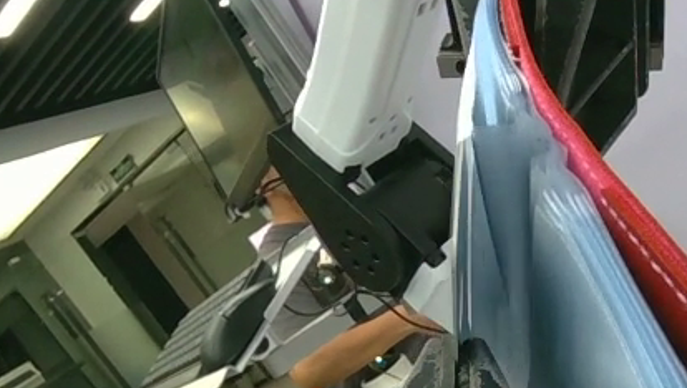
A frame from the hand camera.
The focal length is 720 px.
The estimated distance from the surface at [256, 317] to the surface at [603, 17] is 49.4 cm.
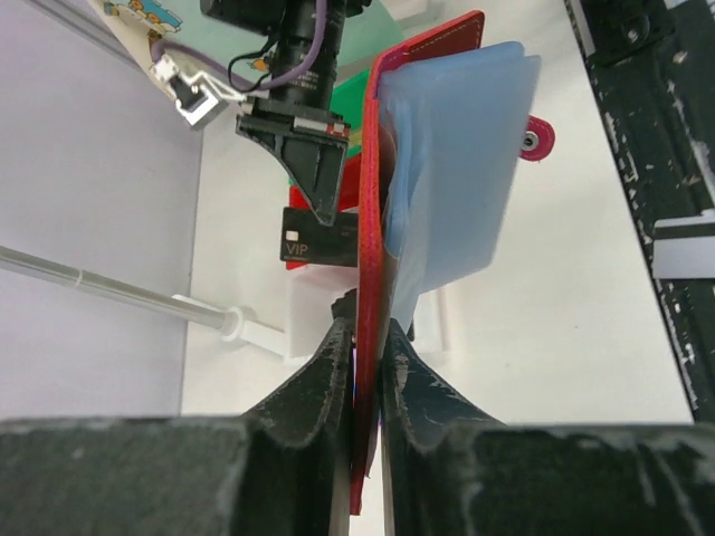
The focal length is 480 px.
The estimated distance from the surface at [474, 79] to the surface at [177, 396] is 81.9 cm.
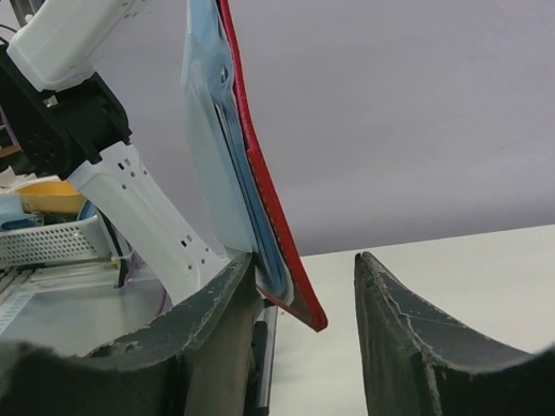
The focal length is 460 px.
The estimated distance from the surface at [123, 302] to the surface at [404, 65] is 60.6 cm.
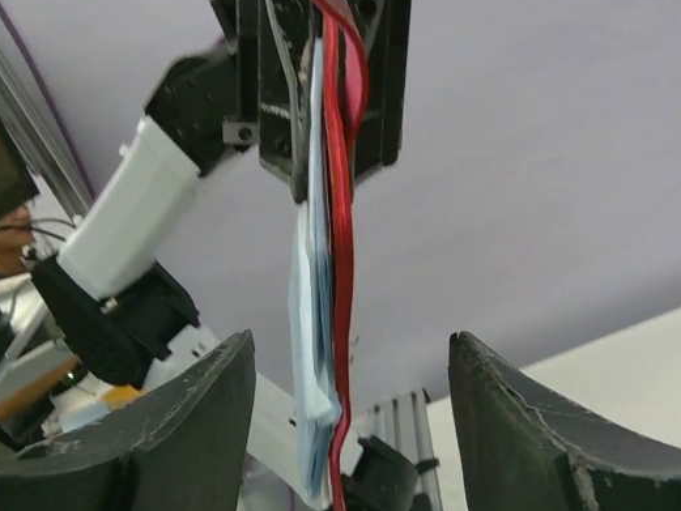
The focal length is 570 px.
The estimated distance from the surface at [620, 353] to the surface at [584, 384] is 6.6 cm.
